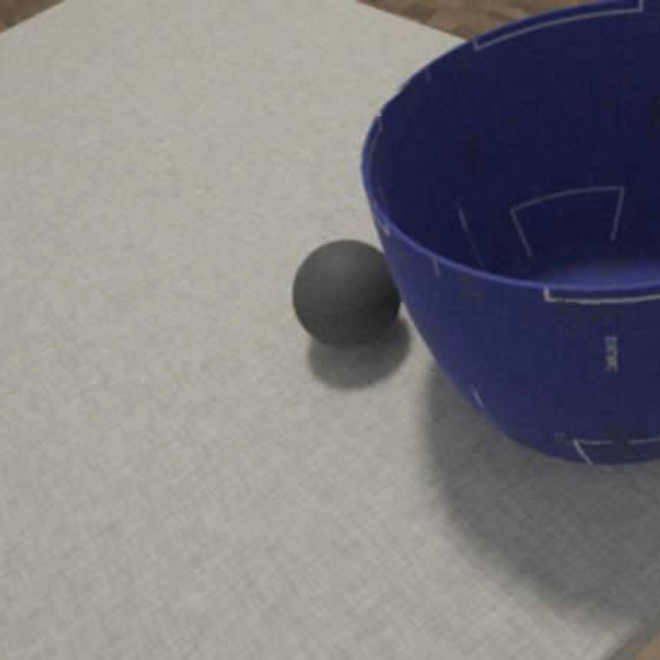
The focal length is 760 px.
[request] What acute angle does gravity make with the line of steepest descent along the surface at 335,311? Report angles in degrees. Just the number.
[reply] 28
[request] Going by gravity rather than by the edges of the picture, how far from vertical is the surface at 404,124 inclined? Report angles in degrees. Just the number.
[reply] 1
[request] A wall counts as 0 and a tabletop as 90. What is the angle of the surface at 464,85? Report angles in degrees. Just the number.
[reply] 2
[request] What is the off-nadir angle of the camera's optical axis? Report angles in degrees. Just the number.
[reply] 46
